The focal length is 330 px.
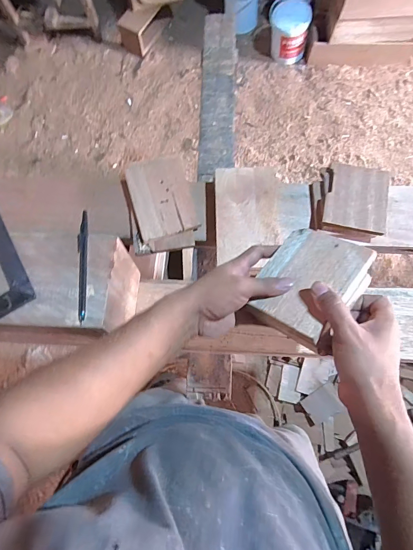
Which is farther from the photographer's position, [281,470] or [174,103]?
[174,103]

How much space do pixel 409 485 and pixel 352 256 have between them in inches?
9.15

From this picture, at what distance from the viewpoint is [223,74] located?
780 millimetres

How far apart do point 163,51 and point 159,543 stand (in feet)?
6.604

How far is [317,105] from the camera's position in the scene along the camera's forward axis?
5.273ft

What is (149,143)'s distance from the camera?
1620 mm

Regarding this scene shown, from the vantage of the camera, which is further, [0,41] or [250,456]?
[0,41]

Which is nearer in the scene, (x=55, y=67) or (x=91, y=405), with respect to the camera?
(x=91, y=405)

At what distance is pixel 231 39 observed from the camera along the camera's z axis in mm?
814

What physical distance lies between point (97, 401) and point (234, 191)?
42.4 cm

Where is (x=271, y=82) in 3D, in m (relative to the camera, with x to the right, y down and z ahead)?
(0.321, -0.948, 1.646)

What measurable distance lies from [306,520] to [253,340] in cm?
28.2

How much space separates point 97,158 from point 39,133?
31.6 centimetres

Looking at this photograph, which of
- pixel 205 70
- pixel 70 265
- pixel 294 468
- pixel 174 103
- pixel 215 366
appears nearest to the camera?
pixel 294 468

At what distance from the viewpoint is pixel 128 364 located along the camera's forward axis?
359 millimetres

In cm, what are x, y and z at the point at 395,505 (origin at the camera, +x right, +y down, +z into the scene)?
(17.7, 21.6, 31.2)

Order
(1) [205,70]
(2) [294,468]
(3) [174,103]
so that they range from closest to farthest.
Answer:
1. (2) [294,468]
2. (1) [205,70]
3. (3) [174,103]

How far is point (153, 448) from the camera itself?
12.88 inches

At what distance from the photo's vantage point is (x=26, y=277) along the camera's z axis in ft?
1.419

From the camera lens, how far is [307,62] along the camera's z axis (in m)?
1.615

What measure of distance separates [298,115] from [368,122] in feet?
1.080

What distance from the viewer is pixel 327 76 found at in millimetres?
1618

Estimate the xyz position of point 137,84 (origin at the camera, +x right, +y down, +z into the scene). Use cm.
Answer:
(-35.2, -96.8, 169.4)
